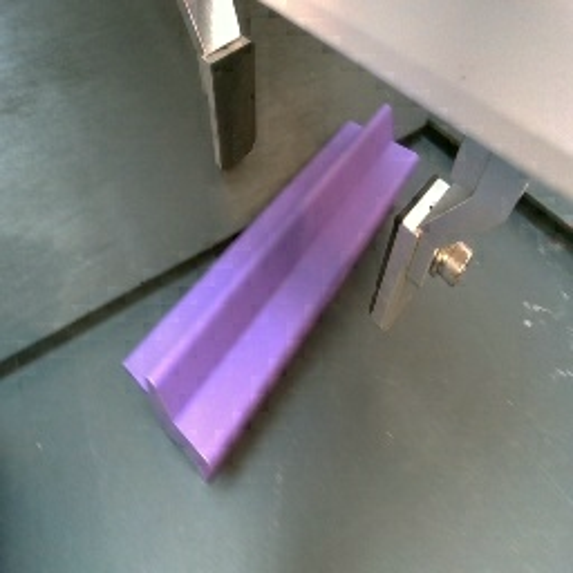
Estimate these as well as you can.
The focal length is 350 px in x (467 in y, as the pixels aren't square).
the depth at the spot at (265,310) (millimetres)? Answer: 132 mm
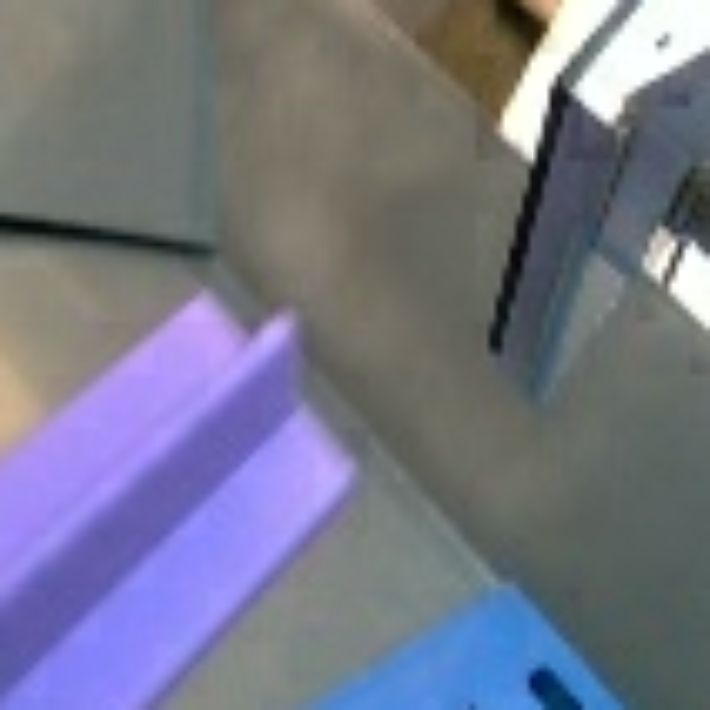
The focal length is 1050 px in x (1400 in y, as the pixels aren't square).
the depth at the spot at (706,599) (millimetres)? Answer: 552 mm
